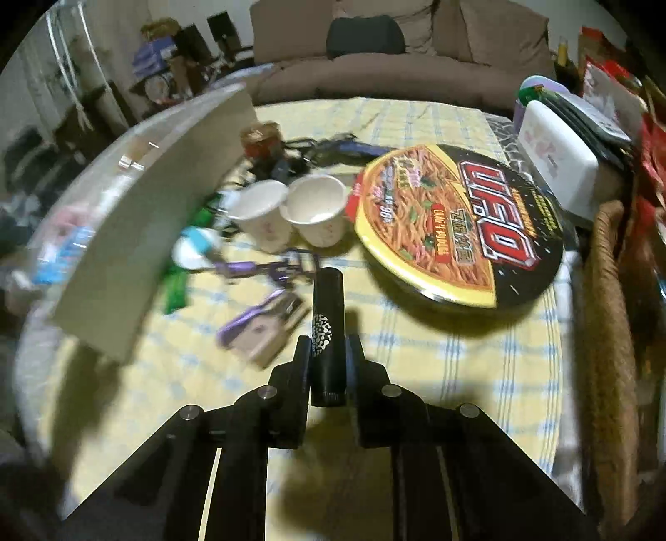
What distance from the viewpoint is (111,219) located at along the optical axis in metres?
0.16

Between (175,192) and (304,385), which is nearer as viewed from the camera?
(304,385)

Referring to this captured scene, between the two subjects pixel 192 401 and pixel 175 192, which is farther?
pixel 175 192

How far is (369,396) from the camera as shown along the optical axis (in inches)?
3.03

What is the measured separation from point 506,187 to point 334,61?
3.311 ft

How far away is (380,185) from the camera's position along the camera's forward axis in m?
0.18

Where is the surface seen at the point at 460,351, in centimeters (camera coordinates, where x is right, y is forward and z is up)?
(8.9, 15.0, -5.0)

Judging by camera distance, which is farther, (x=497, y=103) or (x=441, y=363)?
(x=497, y=103)

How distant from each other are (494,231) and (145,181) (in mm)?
293

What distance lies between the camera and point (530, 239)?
5.17 inches

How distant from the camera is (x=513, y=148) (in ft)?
0.90

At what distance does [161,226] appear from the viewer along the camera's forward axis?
22.0 centimetres

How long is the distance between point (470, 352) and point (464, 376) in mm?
17

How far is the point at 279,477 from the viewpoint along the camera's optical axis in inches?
4.77

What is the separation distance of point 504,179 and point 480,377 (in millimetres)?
157

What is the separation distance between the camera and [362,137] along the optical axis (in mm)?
326

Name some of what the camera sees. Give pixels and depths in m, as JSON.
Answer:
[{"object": "black tube", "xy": [328, 333], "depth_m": 0.121}]

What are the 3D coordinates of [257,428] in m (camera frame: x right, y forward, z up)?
(-0.019, 0.060, -0.042)
